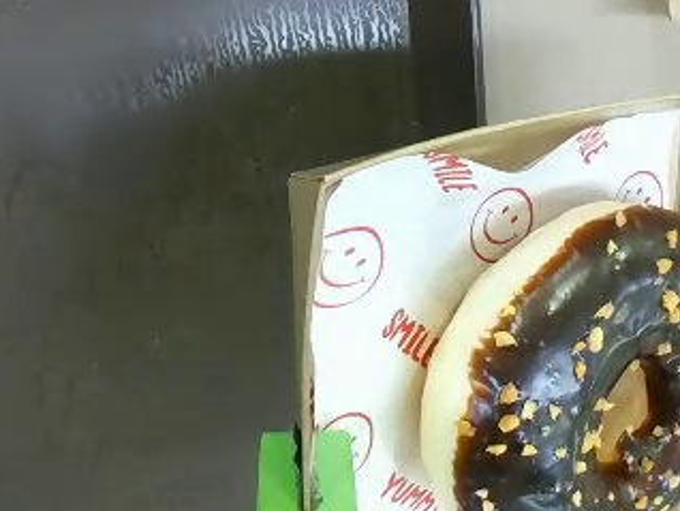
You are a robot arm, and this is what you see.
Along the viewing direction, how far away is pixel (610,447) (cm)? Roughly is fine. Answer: 18cm
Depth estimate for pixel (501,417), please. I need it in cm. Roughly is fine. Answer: 15cm
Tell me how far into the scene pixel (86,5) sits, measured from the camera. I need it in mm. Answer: 251mm
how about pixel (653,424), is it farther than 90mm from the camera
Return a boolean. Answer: true
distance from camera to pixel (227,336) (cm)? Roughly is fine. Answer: 30cm
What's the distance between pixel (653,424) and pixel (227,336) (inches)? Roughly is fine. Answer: 7in
